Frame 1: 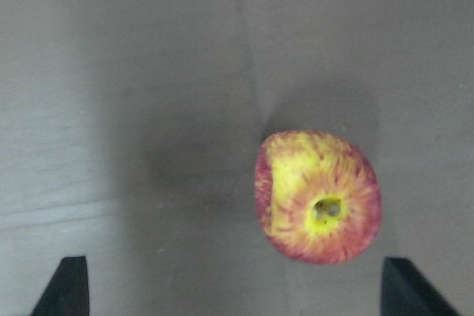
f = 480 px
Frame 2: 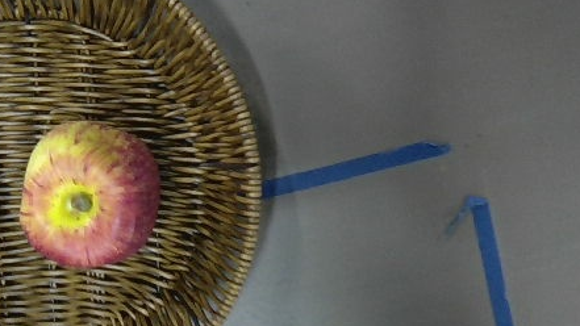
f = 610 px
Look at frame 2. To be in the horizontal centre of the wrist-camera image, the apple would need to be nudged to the right.
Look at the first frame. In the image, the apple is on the right.
